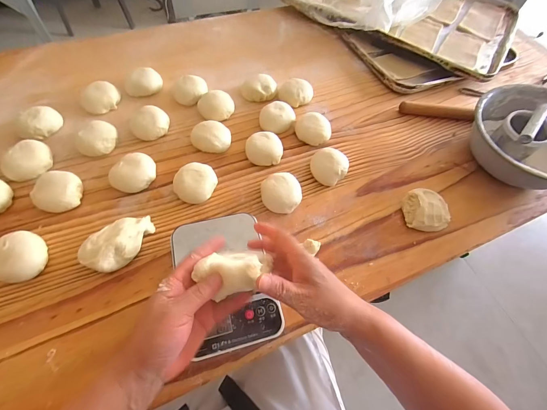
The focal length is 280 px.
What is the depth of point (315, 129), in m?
0.507
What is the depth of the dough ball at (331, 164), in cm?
48.8
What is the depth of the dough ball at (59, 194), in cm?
43.1
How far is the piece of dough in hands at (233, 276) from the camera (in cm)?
28.4
